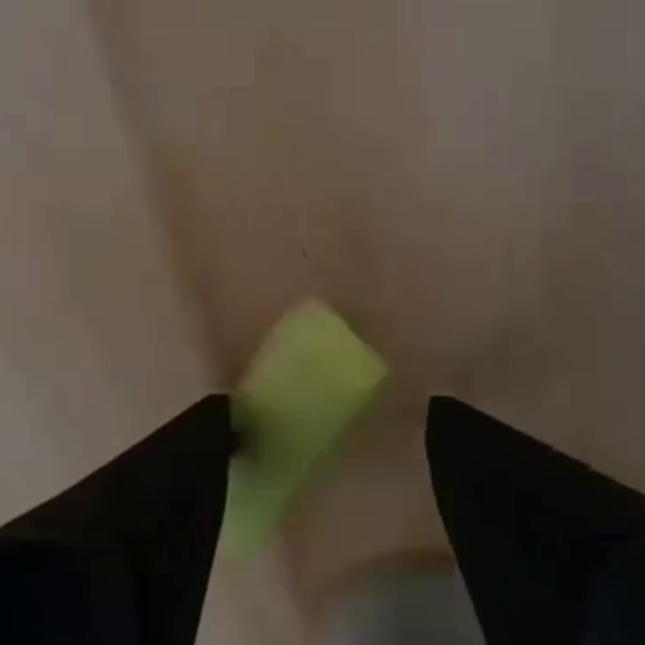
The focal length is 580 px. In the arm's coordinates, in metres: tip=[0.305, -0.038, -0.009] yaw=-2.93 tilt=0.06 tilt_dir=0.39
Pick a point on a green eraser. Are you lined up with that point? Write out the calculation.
Green eraser: pixel (312, 378)
Where the gripper would land: (340, 420)
Error right in the picture ≈ -0.005 m
Error up in the picture ≈ 0.008 m
Picture right, in the arm's axes = (cos(yaw), sin(yaw)) = (cos(-2.93), sin(-2.93)) = (-0.978, -0.210)
Picture up, in the arm's axes = (-sin(yaw), cos(yaw)) = (0.210, -0.978)
Move = error right * picture right + error up * picture up = -0.005 * (-0.978, -0.210) + 0.008 * (0.210, -0.978) = (0.007, -0.007) m
Target = tip + move = (0.305, -0.038) + (0.007, -0.007) = (0.312, -0.045) m
Distance to move = sqrt(0.007^2 + (-0.007)^2) = 0.010 m
Lined up (within 0.02 m)? 0.010 < 0.02, so yes
